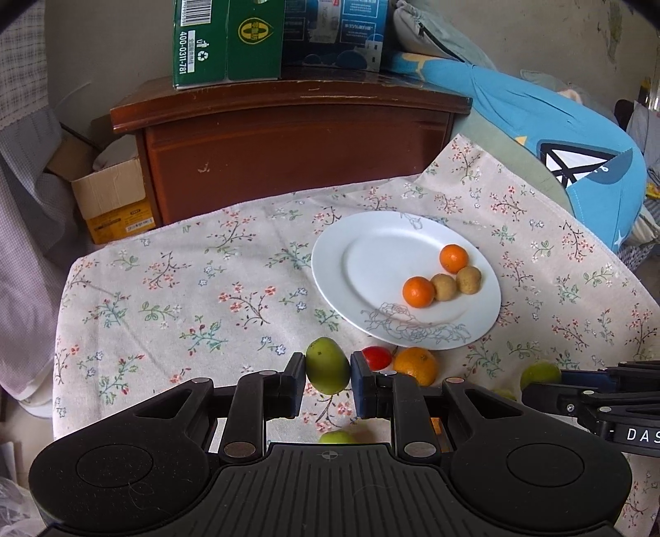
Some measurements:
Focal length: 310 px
Operator: Of the spot at pixel (135, 169) and the spot at pixel (222, 143), which is a longer way from the camera?
Robot: spot at pixel (135, 169)
Operator: Camera distance of the spot at pixel (459, 228)? (in millimetres) Roughly is fine. Just the number.
Robot: 391
Operator: Could you work out the distance between the spot at pixel (253, 190) and the spot at pixel (222, 143)? (in millimetres) Roughly is fine. Just the number.
Robot: 78
